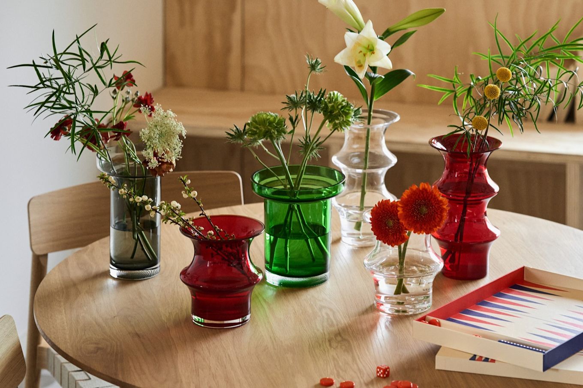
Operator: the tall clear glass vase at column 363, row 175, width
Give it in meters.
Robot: Around 0.10 m.
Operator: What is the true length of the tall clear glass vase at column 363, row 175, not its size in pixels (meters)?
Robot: Around 0.25 m.
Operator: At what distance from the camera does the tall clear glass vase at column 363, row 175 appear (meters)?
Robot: Around 1.91 m.
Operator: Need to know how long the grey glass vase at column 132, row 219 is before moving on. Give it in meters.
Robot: Around 0.22 m.
